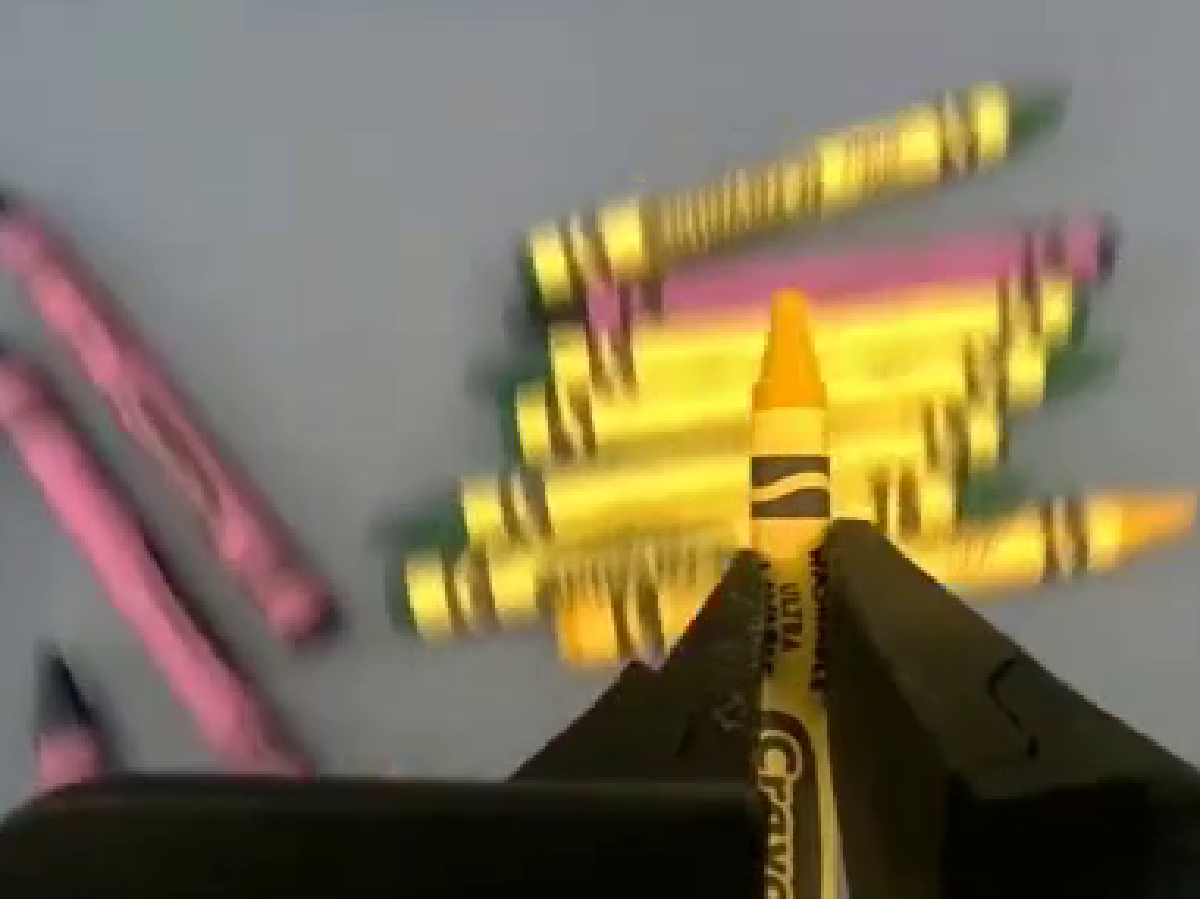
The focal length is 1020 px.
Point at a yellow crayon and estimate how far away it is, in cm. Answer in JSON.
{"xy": [954, 133], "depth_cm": 15.7}
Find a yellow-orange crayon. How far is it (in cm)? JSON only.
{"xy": [468, 593], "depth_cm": 13.9}
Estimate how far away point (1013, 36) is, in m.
0.168
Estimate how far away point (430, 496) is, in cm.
14.9
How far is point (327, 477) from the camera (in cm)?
15.0
